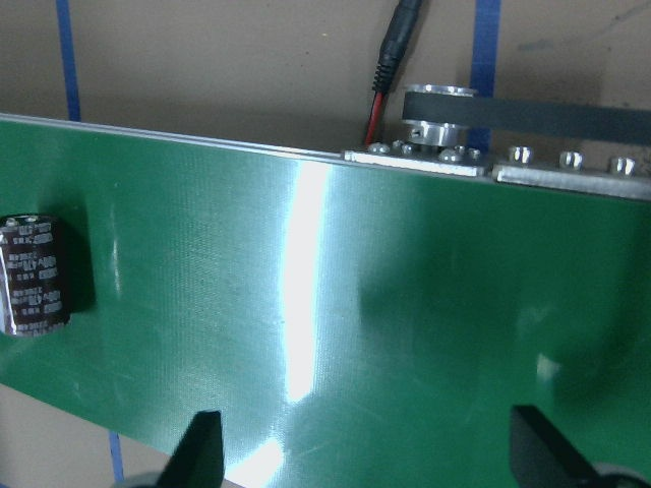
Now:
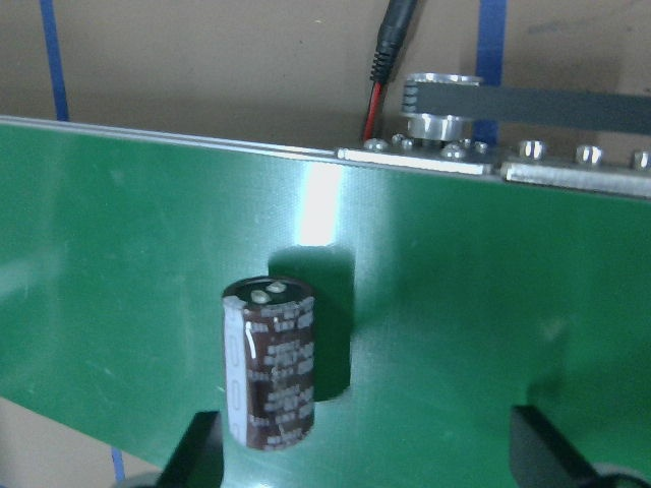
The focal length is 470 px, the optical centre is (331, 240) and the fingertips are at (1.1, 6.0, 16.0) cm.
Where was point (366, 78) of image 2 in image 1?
[369, 88]
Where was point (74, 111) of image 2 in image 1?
[86, 113]
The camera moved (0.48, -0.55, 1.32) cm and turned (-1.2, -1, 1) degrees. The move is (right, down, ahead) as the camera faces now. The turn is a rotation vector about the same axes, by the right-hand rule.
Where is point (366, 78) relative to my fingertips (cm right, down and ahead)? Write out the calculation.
Match in image 1: (369, 88)
Lens distortion: small
Corrected for the turn = (369, 88) rotated by (1.2, 1, -1) degrees = (375, 76)
Shift in x = 375 - 366 = 9 px, too small to triangulate
Estimated depth: about 20.7 cm
Right of the camera = (x - centre x) * depth / focal length = (366 - 331) * 20.7 / 470 = 1.5 cm
Down from the camera = (y - centre y) * depth / focal length = (78 - 240) * 20.7 / 470 = -7.1 cm
Offset = (right, down, depth) - fingertips = (1.5, -7.1, 20.7) - (1.1, 6.0, 16.0) = (0.4, -13.1, 4.7) cm
Would the fingertips close on that exact spot? no
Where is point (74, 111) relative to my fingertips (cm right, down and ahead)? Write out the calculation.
Match in image 1: (86, 113)
Lens distortion: small
Corrected for the turn = (86, 113) rotated by (1.2, 1, -1) degrees = (93, 108)
Shift in x = 93 - 74 = 19 px
Pixels from centre = 93 - 331 = -238 px
Depth = (focal length * move right - pixels from centre * move ahead) / shift = (470 * 0.48 - (-238) * 1.32) / 19 = (225.6 - (-314.16)) / 19 = 539.76 / 19 = 28.4 cm
Right of the camera = (x - centre x) * depth / focal length = (74 - 331) * 28.4 / 470 = -15.5 cm
Down from the camera = (y - centre y) * depth / focal length = (111 - 240) * 28.4 / 470 = -7.8 cm
Offset = (right, down, depth) - fingertips = (-15.5, -7.8, 28.4) - (1.1, 6.0, 16.0) = (-16.6, -13.8, 12.4) cm
Would the fingertips close on that exact spot? no
